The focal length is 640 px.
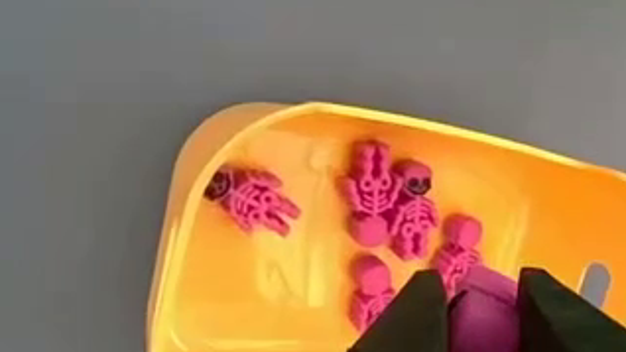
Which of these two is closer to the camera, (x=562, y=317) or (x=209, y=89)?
(x=562, y=317)

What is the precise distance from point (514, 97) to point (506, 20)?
28mm

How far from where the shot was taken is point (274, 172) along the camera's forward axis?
0.201m

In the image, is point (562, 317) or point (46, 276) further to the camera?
point (46, 276)

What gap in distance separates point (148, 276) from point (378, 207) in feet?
0.240

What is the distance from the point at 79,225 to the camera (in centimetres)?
18.9

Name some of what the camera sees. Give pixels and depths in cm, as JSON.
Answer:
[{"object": "yellow tray", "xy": [217, 343], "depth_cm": 20.9}, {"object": "magenta trinket", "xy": [481, 325], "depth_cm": 9.2}]

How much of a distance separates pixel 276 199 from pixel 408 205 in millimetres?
45

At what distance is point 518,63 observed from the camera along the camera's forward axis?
0.744 ft

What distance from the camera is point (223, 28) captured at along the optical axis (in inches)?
7.42

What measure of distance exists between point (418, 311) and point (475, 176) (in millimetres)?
150

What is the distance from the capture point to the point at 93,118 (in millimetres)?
183

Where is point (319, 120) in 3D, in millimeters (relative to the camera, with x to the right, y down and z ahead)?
(3, -17, 198)

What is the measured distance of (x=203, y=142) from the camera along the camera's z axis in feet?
0.546

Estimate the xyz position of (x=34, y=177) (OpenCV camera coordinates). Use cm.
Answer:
(-7.2, 0.1, 18.2)

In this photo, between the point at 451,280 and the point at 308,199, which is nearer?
the point at 308,199

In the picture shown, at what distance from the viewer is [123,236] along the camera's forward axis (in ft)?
0.638

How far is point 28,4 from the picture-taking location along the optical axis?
6.74 inches
